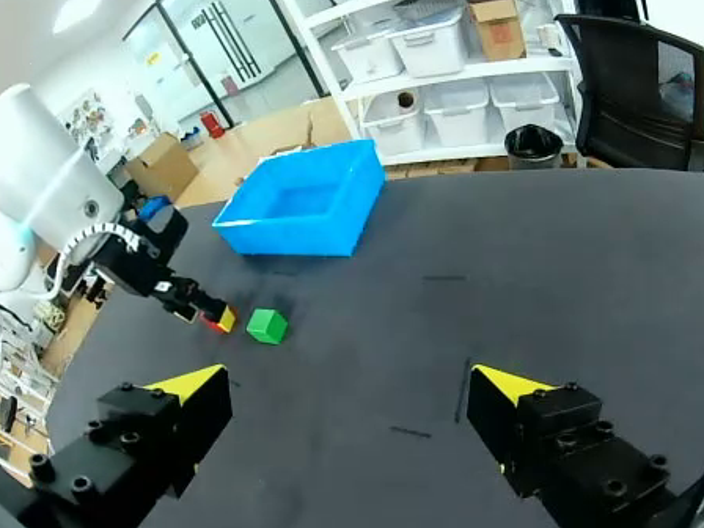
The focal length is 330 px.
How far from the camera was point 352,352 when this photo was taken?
1.062ft

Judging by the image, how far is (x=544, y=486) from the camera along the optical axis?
0.181ft

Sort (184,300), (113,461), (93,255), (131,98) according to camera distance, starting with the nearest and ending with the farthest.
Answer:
(113,461) < (93,255) < (184,300) < (131,98)

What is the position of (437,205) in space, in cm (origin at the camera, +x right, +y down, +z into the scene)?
(11.0, -7.6, 41.3)

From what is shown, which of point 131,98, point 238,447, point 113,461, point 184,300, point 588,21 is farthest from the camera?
point 131,98

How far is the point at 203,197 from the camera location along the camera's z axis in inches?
105.61

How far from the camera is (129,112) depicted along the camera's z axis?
362.2 cm

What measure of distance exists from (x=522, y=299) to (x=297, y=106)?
3.651 meters

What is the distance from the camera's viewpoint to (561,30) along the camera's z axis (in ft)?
3.020

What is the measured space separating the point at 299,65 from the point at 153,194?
2.124 metres

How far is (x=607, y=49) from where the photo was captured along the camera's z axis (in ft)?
1.758

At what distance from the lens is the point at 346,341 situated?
0.335m

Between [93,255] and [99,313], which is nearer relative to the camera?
[93,255]

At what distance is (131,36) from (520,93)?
4.991m

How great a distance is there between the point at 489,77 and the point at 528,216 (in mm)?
1375

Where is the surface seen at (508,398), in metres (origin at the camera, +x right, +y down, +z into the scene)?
(0.043, 0.038, 0.081)

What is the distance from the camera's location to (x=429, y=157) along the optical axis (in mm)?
1544

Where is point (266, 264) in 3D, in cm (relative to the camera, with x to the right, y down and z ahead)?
(-12.5, 0.1, 47.7)

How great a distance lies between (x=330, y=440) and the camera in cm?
26.9

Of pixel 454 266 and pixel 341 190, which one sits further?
pixel 341 190

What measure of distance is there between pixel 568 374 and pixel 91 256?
450 millimetres

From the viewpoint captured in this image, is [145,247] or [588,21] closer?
[145,247]

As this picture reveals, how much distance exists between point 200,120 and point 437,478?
4705 millimetres
